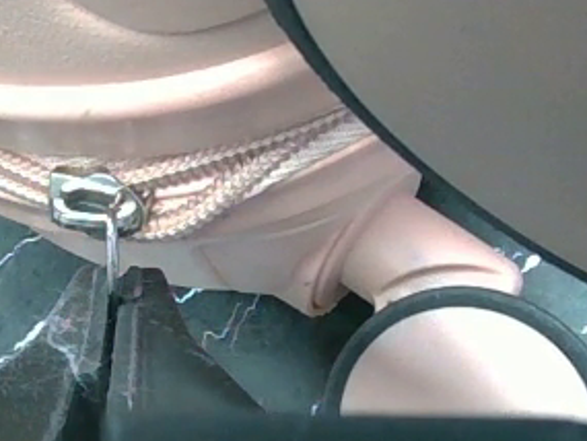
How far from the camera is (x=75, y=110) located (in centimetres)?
11.6

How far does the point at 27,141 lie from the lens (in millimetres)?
121

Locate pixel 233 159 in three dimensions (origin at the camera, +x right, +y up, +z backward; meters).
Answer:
(-0.009, 0.009, -0.128)

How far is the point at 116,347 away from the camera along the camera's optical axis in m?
0.10

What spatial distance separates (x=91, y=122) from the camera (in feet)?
0.38

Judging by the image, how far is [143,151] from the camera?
124 mm

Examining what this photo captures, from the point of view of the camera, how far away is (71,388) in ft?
0.29

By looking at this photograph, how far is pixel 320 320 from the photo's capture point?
0.24 metres

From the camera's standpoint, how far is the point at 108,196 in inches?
5.00

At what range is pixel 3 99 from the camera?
0.12 meters
